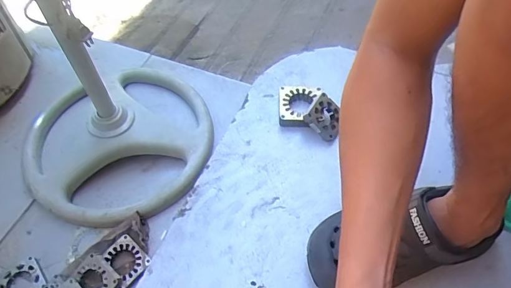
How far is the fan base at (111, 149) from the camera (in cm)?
81.8
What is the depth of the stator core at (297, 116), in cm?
65.3
